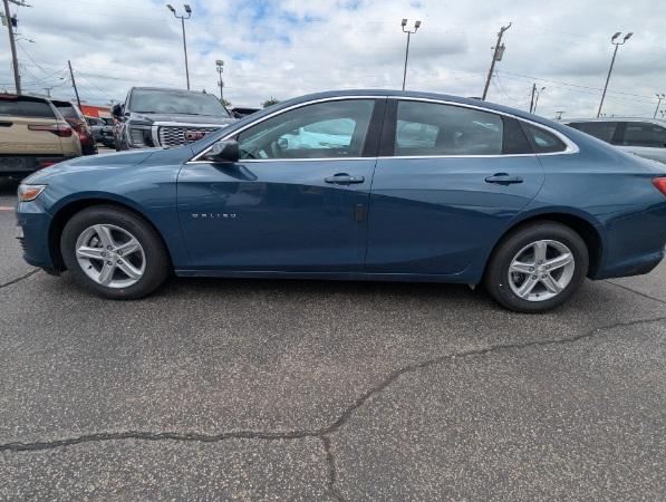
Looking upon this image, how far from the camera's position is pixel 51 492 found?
5.10 feet

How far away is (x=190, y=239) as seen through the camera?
2933 millimetres

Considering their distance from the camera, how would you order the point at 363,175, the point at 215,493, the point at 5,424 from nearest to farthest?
the point at 215,493, the point at 5,424, the point at 363,175

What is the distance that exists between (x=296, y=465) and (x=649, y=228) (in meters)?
2.94

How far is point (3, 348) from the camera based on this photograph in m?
2.47

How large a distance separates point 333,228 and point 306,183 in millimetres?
361

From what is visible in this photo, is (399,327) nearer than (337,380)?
No

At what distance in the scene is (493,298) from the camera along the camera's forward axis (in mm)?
3152

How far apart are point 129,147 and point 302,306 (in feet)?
16.6

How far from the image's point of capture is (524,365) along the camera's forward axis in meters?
2.43

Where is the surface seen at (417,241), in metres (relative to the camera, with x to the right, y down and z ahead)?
(0.61, -0.07, 2.89)

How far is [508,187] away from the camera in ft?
9.13

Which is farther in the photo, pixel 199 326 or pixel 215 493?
pixel 199 326

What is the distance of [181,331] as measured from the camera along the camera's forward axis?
2.71 meters

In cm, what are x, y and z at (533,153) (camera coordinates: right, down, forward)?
(144, -70, 289)

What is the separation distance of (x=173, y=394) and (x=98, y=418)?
337 mm

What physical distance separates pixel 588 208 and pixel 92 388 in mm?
3278

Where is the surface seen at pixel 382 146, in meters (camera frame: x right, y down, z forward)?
(0.35, -0.74, 2.85)

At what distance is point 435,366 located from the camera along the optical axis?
2.40 meters

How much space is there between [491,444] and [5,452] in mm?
2092

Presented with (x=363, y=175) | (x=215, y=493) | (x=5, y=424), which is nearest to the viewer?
(x=215, y=493)

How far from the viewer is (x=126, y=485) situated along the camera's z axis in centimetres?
159

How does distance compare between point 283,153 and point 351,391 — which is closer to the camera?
point 351,391
